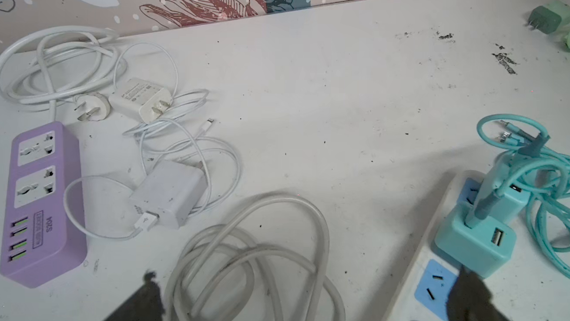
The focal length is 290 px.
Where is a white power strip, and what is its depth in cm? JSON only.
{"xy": [423, 305], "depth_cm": 21.5}
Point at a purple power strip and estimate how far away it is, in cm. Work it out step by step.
Position in the image: (39, 205)
Edges: (40, 285), (56, 122)
Apparent size = √((56 − 40)² + (285 − 122)²) = 164 px
Real size ≈ 16.0 cm
Distance from the camera = focal length × real size ÷ apparent size = 290 × 16.0 ÷ 164 = 28.3 cm
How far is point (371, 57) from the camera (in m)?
0.446
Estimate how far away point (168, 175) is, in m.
0.285
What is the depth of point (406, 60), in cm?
43.9
